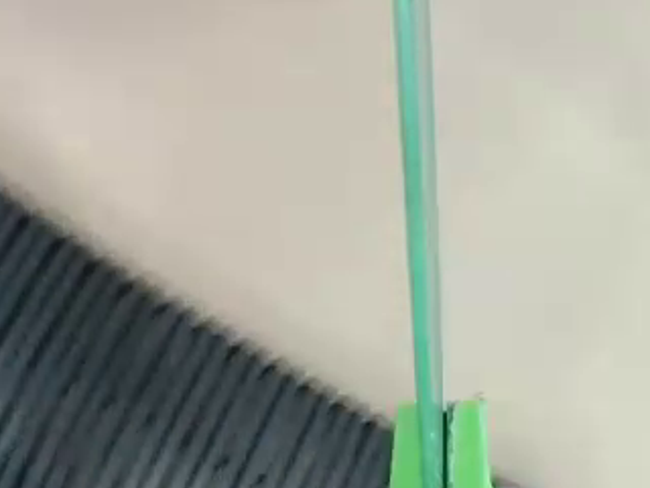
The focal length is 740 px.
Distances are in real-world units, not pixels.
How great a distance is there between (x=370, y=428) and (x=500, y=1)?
25.3 centimetres

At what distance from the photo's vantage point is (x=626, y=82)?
41.8 cm

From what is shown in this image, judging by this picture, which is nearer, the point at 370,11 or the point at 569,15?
the point at 370,11

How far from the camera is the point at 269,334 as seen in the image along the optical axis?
308mm

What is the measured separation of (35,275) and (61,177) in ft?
0.17

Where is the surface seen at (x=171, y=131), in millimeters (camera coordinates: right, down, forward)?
(-68, -49, 316)

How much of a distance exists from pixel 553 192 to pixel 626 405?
0.12 meters

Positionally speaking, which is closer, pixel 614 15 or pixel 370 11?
pixel 370 11

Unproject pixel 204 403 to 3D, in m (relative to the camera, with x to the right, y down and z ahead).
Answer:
(-0.046, 0.059, 0.271)

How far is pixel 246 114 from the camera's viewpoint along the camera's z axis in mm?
330

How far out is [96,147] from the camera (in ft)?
0.99

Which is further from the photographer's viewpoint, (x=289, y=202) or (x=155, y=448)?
(x=289, y=202)

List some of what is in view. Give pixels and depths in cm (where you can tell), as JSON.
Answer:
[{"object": "rack", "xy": [3, 423], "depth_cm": 24.3}, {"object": "PCB", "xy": [411, 139]}]

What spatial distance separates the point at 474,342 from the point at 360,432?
3.24 inches

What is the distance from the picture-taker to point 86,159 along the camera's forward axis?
300 mm

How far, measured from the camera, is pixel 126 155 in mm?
306

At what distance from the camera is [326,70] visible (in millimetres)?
348

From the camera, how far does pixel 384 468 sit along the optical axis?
0.28 metres
